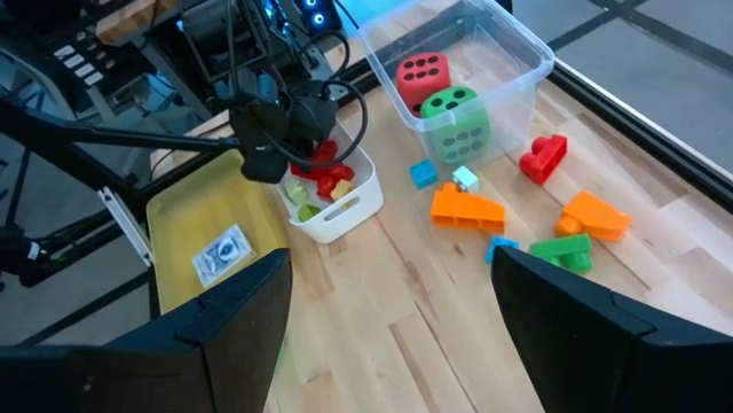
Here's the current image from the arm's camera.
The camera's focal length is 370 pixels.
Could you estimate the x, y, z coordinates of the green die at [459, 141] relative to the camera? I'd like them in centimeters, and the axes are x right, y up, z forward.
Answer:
(12.1, 7.9, 47.0)
